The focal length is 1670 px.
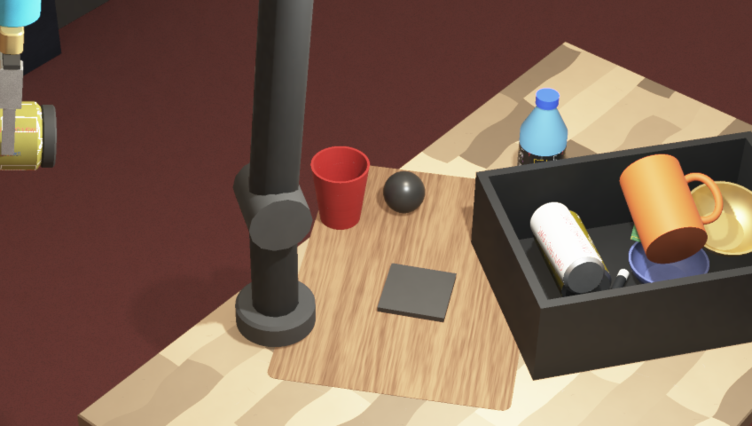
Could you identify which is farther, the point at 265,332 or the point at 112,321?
the point at 112,321

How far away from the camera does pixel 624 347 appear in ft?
6.659

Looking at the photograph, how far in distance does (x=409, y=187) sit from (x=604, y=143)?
0.332 metres

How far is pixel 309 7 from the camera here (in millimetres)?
1789

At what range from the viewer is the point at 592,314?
6.489 feet

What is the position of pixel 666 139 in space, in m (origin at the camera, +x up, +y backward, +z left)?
(0.105, -2.396, -0.416)

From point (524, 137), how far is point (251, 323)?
43.8cm

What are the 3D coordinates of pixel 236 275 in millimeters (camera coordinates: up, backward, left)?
(-115, -3090, 258)

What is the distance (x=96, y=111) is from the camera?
11.371ft

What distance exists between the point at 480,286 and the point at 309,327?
0.236 metres

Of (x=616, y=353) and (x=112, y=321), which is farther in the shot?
(x=112, y=321)

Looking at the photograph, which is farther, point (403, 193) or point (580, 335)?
point (403, 193)

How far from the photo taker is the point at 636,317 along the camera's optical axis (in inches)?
78.74

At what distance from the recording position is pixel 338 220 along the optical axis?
2220mm

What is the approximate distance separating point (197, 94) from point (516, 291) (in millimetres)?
1613

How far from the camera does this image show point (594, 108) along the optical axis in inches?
96.47

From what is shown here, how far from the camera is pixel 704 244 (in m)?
2.062
